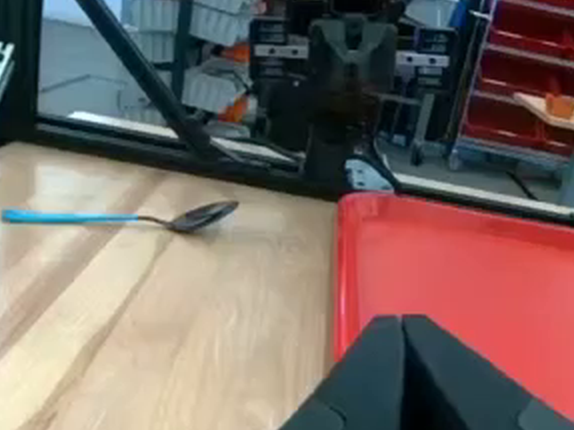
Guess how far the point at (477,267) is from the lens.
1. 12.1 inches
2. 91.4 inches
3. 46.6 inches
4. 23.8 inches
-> 4. 23.8 inches
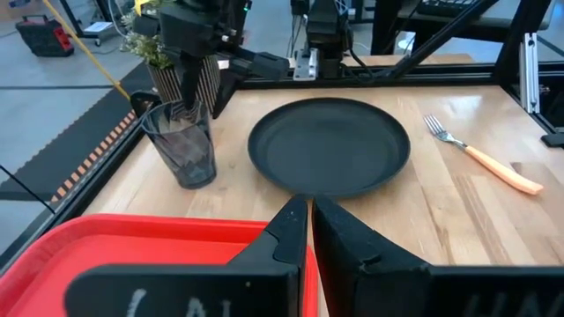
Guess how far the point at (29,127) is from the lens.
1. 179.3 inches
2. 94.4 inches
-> 2. 94.4 inches
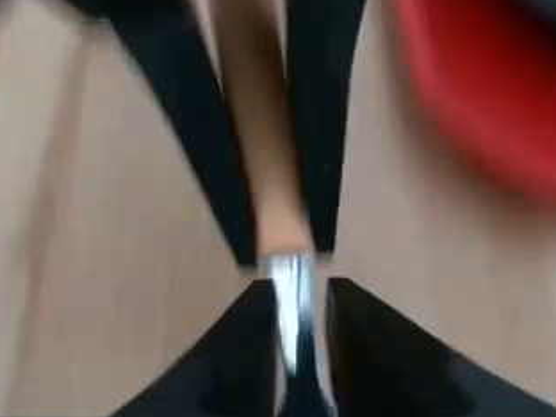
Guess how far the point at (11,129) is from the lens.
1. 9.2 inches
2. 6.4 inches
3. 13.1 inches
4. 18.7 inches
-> 1. 9.2 inches
